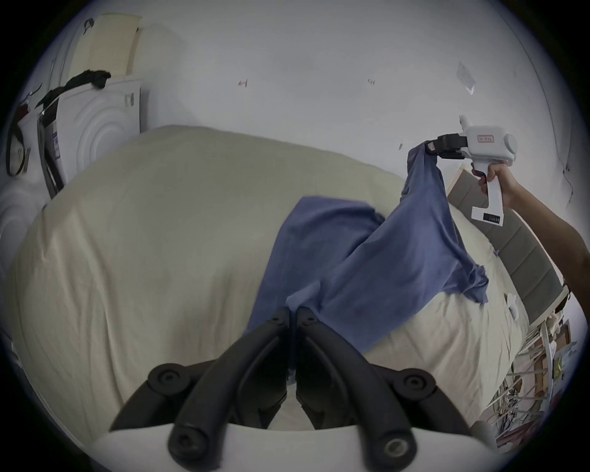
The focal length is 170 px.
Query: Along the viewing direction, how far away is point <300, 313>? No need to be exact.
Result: 10 centimetres from the camera.
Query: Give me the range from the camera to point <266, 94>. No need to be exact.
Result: That's 69 centimetres.
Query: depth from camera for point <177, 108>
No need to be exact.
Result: I'd say 66 centimetres.
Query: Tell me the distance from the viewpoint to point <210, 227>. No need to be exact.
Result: About 25 centimetres from the camera.
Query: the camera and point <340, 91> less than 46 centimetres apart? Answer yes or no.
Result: no
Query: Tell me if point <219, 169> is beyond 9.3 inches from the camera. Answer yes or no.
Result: yes
